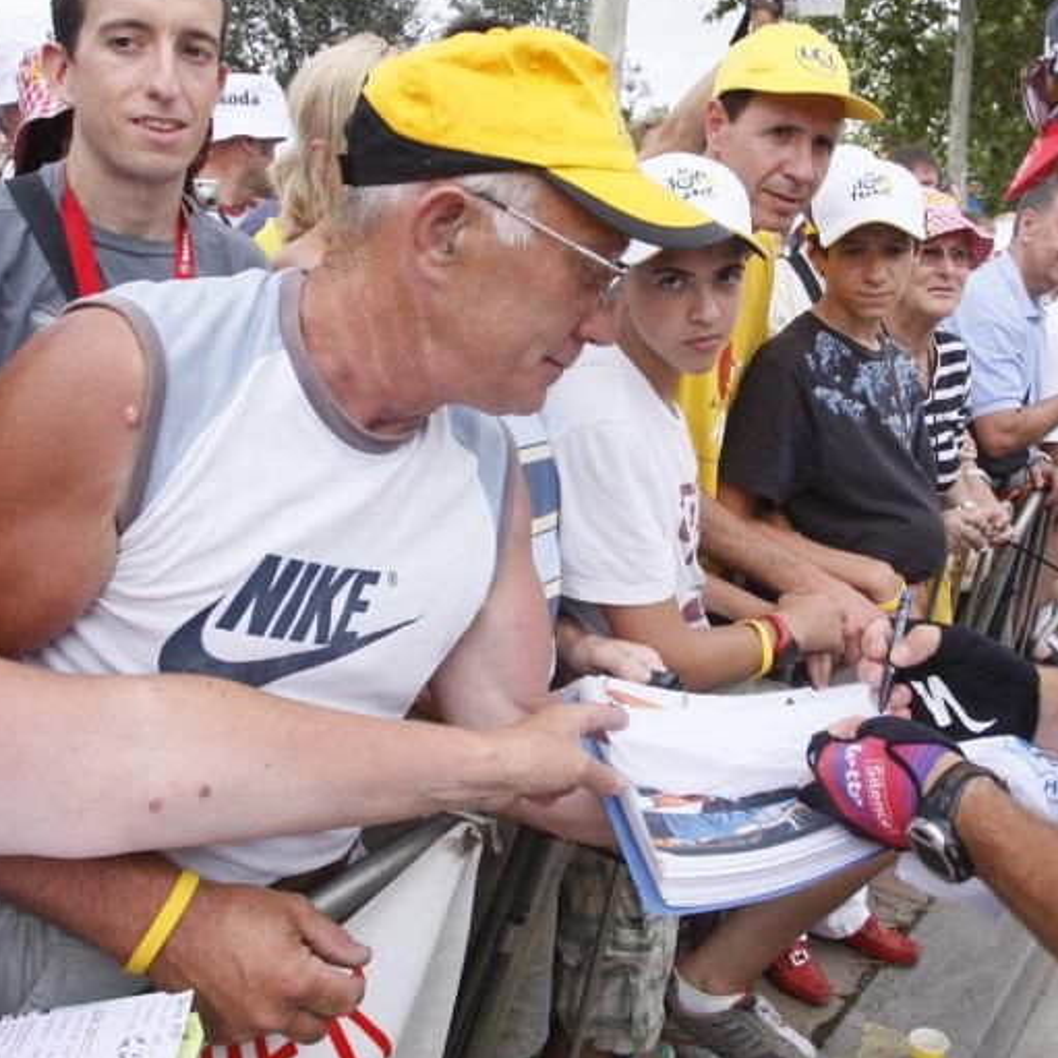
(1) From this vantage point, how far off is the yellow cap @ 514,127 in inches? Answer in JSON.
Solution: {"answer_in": 37.6}
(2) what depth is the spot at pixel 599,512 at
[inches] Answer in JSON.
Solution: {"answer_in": 52.6}
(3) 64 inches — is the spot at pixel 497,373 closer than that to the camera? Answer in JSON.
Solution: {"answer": true}
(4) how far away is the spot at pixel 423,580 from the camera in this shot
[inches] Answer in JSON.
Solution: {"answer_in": 38.0}
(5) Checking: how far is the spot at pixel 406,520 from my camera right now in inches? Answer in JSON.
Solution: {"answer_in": 37.9}
